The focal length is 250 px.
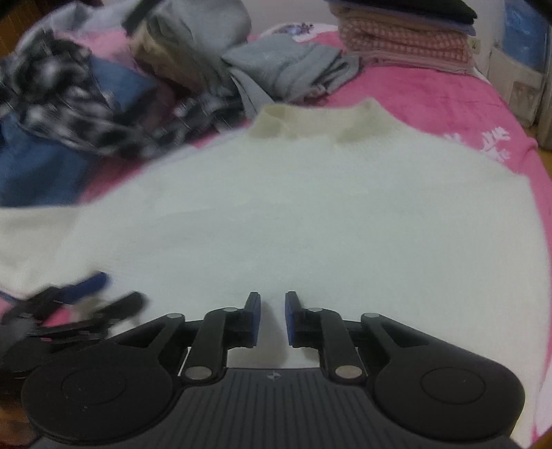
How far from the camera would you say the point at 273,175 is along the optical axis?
0.24 metres

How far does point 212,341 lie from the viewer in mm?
73

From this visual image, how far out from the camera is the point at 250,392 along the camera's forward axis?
5.1cm

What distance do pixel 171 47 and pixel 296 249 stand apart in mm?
368

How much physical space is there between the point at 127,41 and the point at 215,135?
0.31 metres

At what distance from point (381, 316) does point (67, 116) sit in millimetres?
433

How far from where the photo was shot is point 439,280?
13.4 centimetres

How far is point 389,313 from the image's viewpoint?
134mm

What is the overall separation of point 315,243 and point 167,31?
37.5 centimetres

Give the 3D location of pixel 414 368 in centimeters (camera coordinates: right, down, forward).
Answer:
(3.7, 3.4, 5.4)

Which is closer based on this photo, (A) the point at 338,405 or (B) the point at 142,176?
(A) the point at 338,405

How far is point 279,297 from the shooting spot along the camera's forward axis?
16.3 cm

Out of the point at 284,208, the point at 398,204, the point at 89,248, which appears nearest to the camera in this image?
the point at 398,204

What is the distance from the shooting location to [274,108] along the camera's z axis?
0.25 metres

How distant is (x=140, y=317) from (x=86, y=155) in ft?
0.88

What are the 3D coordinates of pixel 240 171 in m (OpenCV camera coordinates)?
(-0.033, -0.067, 0.256)

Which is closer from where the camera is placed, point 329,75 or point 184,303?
point 184,303

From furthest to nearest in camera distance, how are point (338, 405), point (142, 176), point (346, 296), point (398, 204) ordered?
point (142, 176)
point (398, 204)
point (346, 296)
point (338, 405)

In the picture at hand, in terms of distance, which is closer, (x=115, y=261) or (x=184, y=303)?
(x=184, y=303)

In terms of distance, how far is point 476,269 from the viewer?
129mm

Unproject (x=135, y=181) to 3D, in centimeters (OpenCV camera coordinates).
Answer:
(-18.2, -7.4, 30.1)

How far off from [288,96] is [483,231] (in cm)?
25.9

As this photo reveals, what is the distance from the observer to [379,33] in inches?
11.58
